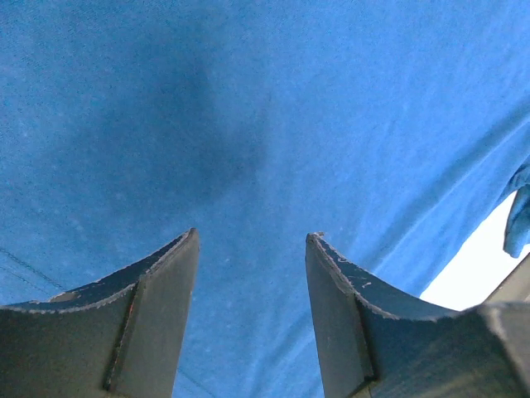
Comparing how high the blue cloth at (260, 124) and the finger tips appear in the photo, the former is higher.
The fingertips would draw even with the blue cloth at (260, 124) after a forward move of 0.082 m.
